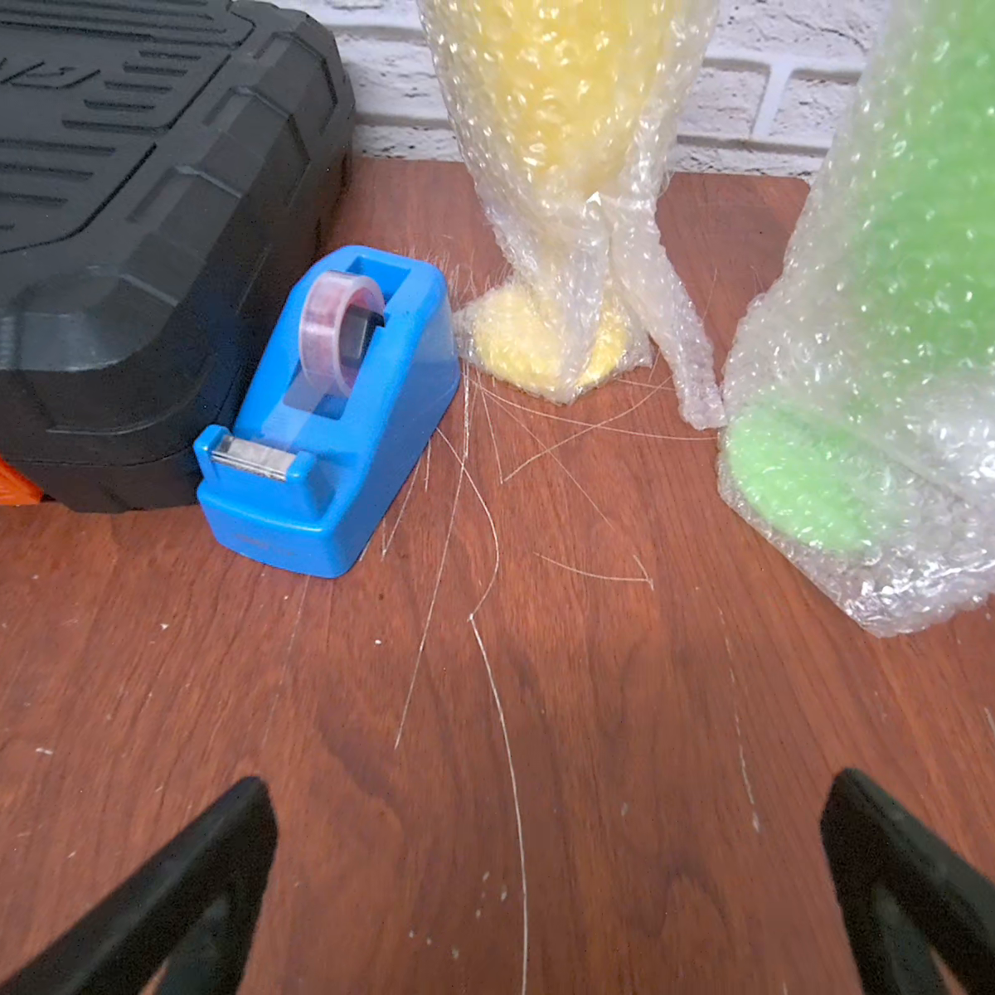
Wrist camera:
After a 20 centimetres push forward along its pointing axis, is the end effector still shy of the blue tape dispenser? Write 1 for yes and 0 for no.
=> 0
Where's the blue tape dispenser relative to the claw, left or right?
=> Left, no doubt.
Sideways move to line up with the black tool case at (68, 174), please. Roughly is fine.
=> I'd say 17 centimetres to the left.
Quick one: depth of the black tool case? Roughly is fine.
=> I'd estimate 19 centimetres.
The black tool case relative to the end effector axis, up/down, as seen from the wrist camera? Roughly is fine.
=> 9 centimetres up relative to the gripper axis.
wrist cam: the blue tape dispenser above or below the jaws' center line, how far
Roughly is fine.
=> 3 centimetres up in the wrist view.
